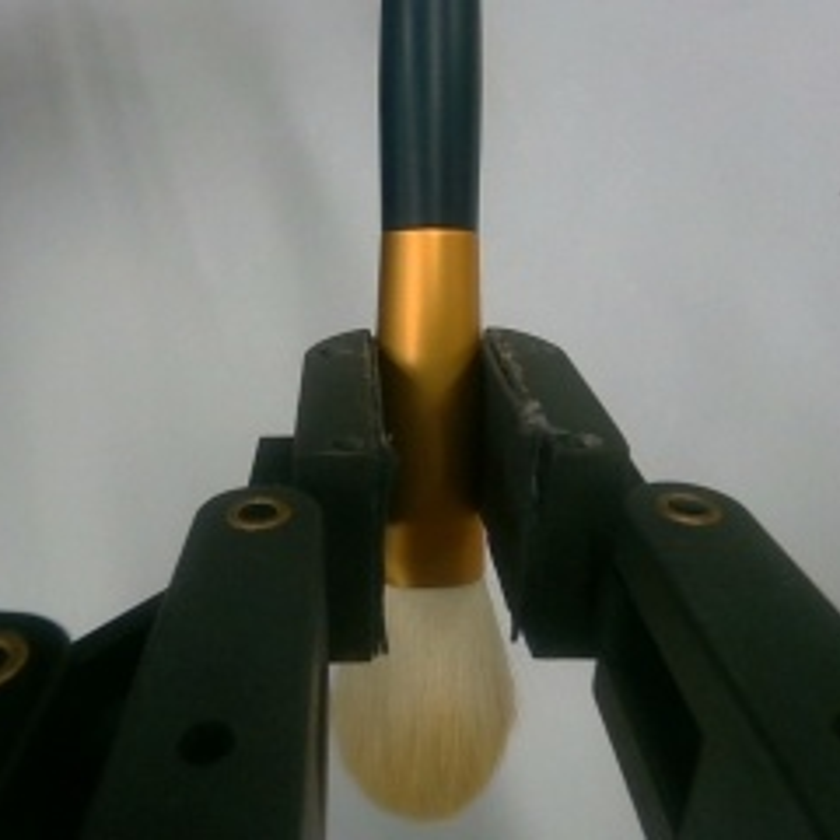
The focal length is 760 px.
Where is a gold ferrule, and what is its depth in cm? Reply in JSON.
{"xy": [428, 257], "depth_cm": 8.5}
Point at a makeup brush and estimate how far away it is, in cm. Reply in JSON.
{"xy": [421, 705], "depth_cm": 9.0}
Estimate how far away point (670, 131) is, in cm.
25.2
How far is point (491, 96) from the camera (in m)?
0.276
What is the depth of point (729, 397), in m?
0.209
